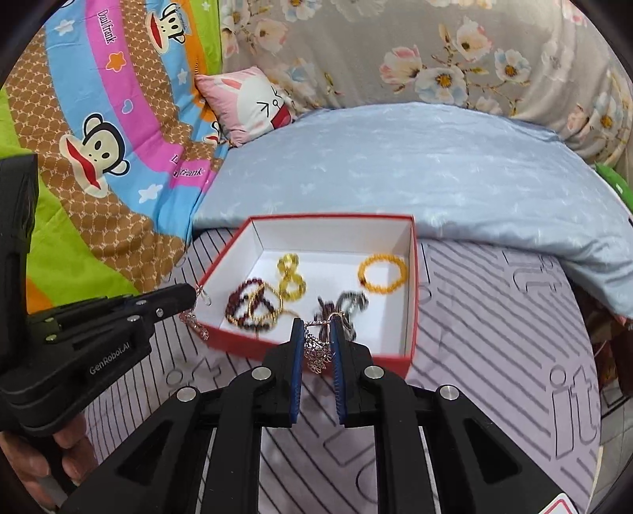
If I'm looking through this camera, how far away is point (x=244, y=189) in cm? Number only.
49
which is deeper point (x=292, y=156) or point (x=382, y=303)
point (x=292, y=156)
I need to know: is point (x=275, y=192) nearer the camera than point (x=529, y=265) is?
no
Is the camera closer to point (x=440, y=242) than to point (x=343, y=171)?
yes
